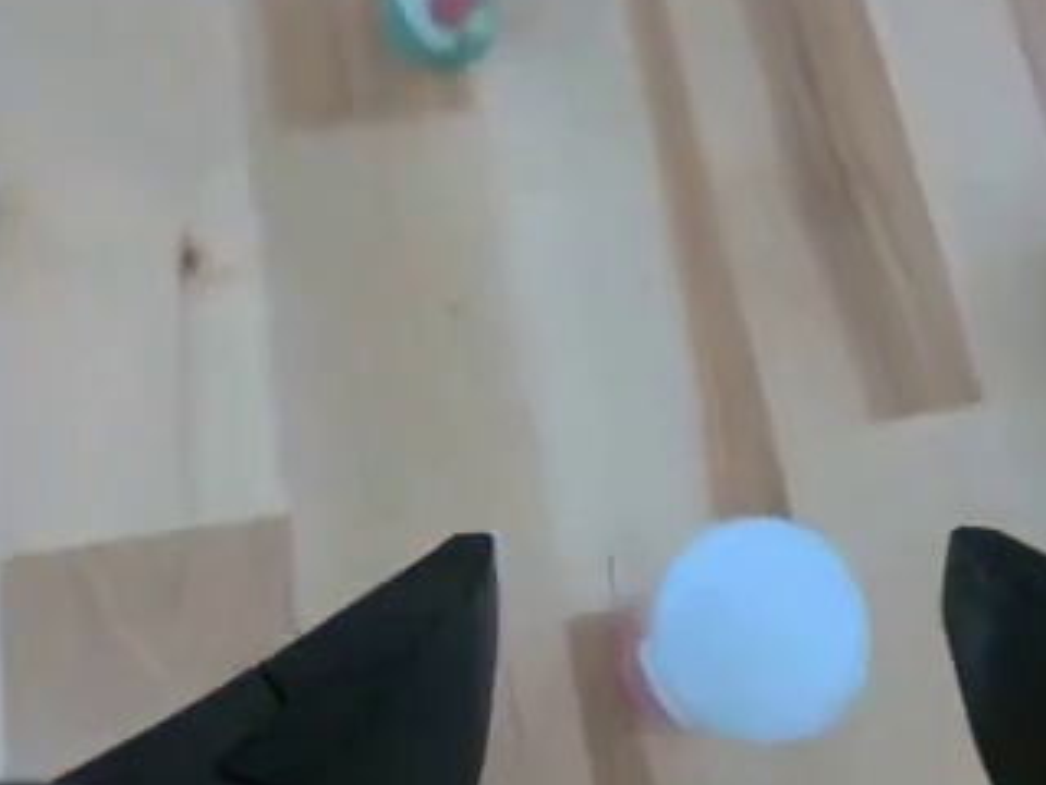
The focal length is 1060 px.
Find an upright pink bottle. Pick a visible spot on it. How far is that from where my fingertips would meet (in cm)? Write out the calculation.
Where the fingertips would meet: at (723, 581), depth ≈ 11.0 cm
Upright pink bottle: at (753, 629), depth ≈ 12.4 cm
Ahead = object depth − fingertip depth = 12.4 − 11.0 = 1.4 cm
Right of the fingertips ≈ 0.5 cm
Down from the fingertips ≈ 0.8 cm
Straight-line distance = √(ahead² + right² + down²) = √(1.4² + 0.5² + 0.8²) = 1.7 cm
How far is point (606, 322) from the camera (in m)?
0.201
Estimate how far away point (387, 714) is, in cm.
7.1
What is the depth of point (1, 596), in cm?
17.2
